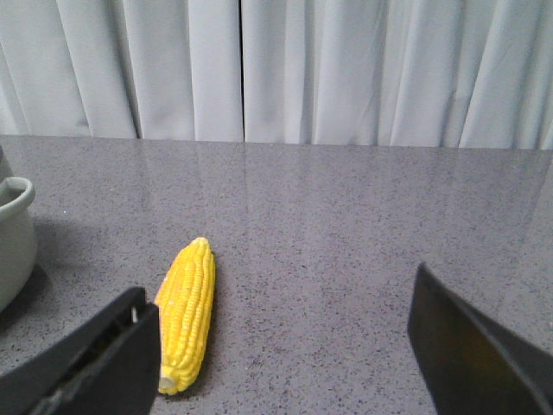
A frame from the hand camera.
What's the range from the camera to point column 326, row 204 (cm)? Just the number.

58.6

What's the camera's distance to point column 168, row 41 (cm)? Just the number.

71.4

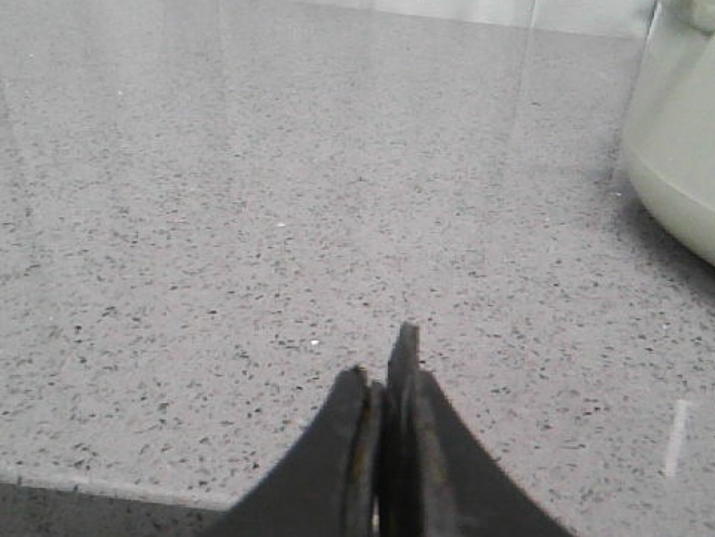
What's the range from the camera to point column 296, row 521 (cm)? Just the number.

6.8

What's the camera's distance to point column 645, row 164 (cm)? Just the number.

30.5

